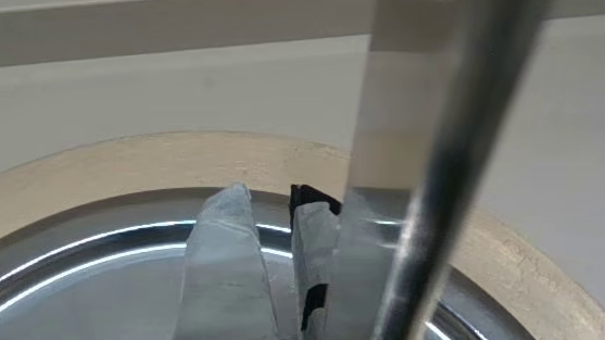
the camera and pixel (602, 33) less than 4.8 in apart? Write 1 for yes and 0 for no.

0

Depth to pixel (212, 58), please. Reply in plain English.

The camera is 10.4 in from pixel (212, 58).

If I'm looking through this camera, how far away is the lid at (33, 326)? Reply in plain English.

Around 7.9 in.

